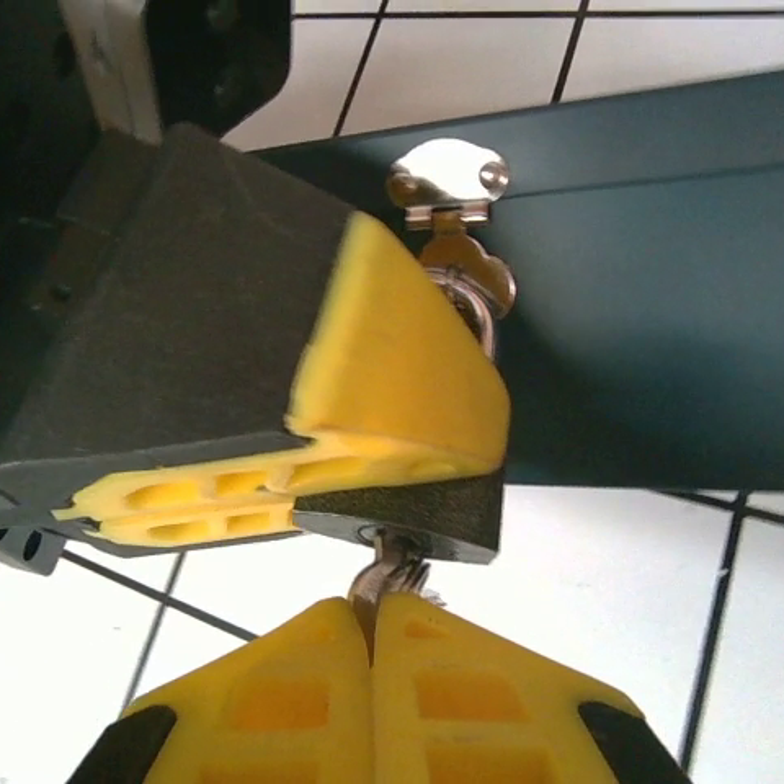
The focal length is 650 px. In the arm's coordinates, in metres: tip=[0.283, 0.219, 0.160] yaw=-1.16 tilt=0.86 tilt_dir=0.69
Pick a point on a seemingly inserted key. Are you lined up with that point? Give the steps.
Seemingly inserted key: pixel (383, 585)
Spot straight below the gripper: (502, 634)
Gap right in the image ≈ 0.002 m
Gap up in the image ≈ 0.007 m
Image right, in the arm's axes = (cos(yaw), sin(yaw)) = (cos(-1.16), sin(-1.16)) = (0.399, -0.917)
Image up, in the arm's axes = (-sin(yaw), cos(yaw)) = (0.917, 0.399)
Move = gap right · image right + gap up · image up = 0.002 · (0.399, -0.917) + 0.007 · (0.917, 0.399) = (0.007, 0.001) m
New position = tip + move = (0.283, 0.219) + (0.007, 0.001) = (0.290, 0.220) m
Length of the move = √(0.007² + 0.001²) = 0.007 m
Lined up (within 0.02 m)? 0.007 < 0.02, so yes
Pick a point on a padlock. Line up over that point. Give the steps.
Padlock: pixel (409, 520)
Spot straight below the gripper: (502, 634)
Gap right in the image ≈ 0.007 m (measured in the arm's xy plane; from this camera angle, the point appears left of the landing spot)
Gap up in the image ≈ 0.016 m
Image right, in the arm's axes = (cos(yaw), sin(yaw)) = (cos(-1.16), sin(-1.16)) = (0.399, -0.917)
Image up, in the arm's axes = (-sin(yaw), cos(yaw)) = (0.917, 0.399)
Move = gap right · image right + gap up · image up = 0.007 · (0.399, -0.917) + 0.016 · (0.917, 0.399) = (0.017, 0.000) m
New position = tip + move = (0.283, 0.219) + (0.017, 0.000) = (0.300, 0.219) m
Length of the move = √(0.017² + 0.000²) = 0.017 m
Lined up before moving (within 0.02 m)? 0.017 < 0.02, so yes
